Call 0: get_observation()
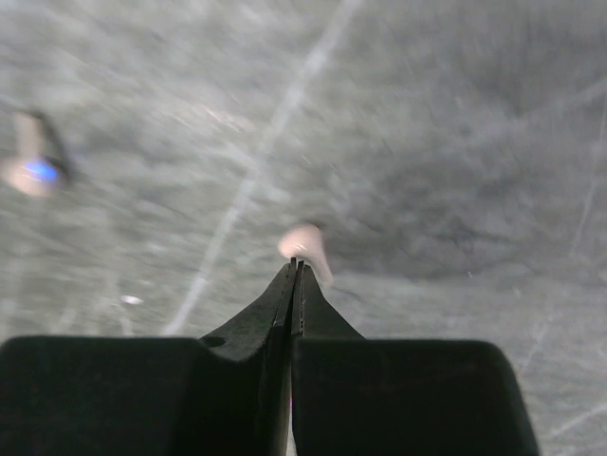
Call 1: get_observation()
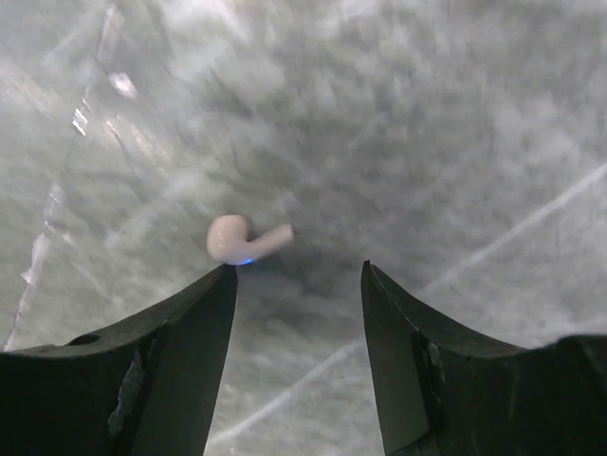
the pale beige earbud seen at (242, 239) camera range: 15cm.
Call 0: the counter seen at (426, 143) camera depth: 13cm.
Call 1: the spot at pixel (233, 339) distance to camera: 17cm.
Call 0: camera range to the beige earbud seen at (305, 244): 15cm.
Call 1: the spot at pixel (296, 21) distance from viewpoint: 12cm.
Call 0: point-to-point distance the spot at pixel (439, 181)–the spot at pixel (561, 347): 11cm.
